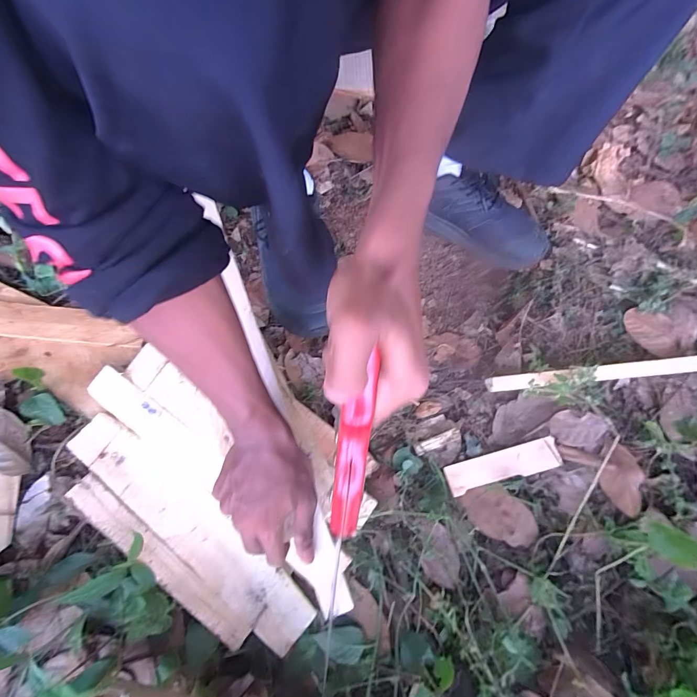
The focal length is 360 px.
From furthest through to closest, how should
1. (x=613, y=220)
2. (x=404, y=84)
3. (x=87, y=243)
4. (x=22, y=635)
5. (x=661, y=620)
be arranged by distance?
(x=613, y=220)
(x=661, y=620)
(x=22, y=635)
(x=404, y=84)
(x=87, y=243)

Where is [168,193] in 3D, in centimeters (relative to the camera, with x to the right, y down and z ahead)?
(-11.0, -9.5, 21.9)

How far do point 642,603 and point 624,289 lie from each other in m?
0.42

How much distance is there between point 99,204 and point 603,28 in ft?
1.60

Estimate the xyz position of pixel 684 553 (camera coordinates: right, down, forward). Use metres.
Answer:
(0.347, 0.211, 0.371)

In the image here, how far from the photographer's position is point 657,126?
721 mm

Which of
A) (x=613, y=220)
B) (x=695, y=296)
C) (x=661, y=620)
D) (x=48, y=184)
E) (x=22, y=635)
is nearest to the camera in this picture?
(x=48, y=184)

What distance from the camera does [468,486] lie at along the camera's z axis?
0.46 m

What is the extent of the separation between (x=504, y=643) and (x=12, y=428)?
588 mm

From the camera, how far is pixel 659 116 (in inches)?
28.72

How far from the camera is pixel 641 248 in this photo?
57.1cm

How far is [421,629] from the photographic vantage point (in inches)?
15.60

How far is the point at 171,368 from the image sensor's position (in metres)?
0.45

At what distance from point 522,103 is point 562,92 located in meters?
0.04

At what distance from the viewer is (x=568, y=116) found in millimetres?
428

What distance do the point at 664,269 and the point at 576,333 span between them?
19.8cm

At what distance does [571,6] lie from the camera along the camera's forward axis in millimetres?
349

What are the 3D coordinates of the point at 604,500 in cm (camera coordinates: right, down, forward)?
(31.9, 18.9, 44.7)

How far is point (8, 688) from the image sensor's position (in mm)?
396

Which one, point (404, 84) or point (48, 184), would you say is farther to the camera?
point (404, 84)

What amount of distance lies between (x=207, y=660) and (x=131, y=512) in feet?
0.61

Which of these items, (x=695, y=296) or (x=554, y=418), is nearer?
(x=554, y=418)

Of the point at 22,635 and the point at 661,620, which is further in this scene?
the point at 661,620
